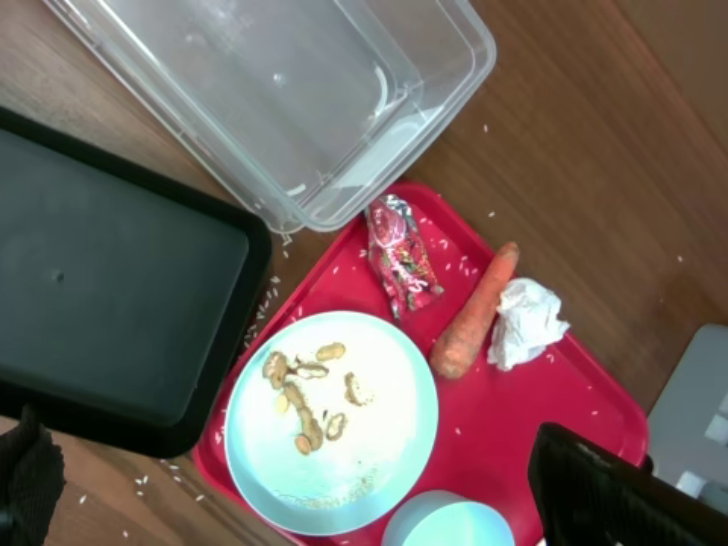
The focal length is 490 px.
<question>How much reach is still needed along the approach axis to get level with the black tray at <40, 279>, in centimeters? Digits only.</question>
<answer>24.1</answer>
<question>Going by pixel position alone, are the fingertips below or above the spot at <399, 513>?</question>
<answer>above</answer>
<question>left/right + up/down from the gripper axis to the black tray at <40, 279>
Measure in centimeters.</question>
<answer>18.2 left, then 8.5 down</answer>
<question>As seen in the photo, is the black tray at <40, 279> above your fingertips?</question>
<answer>yes</answer>
